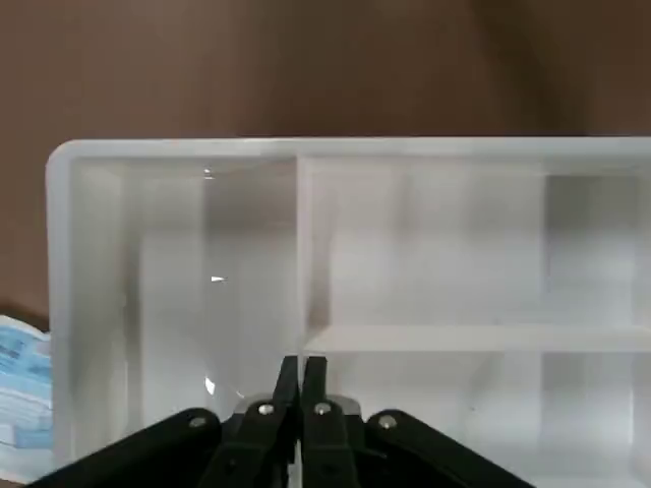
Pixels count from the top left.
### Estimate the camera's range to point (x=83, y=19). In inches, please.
I'd say 14 inches.

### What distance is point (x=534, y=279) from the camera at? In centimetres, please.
17 centimetres or so.

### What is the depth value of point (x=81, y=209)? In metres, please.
Maybe 0.14 metres.

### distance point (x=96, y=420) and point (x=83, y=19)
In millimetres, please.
About 371 millimetres apart.

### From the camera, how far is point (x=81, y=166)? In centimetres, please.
Maybe 14 centimetres.

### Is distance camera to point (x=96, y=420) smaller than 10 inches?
Yep

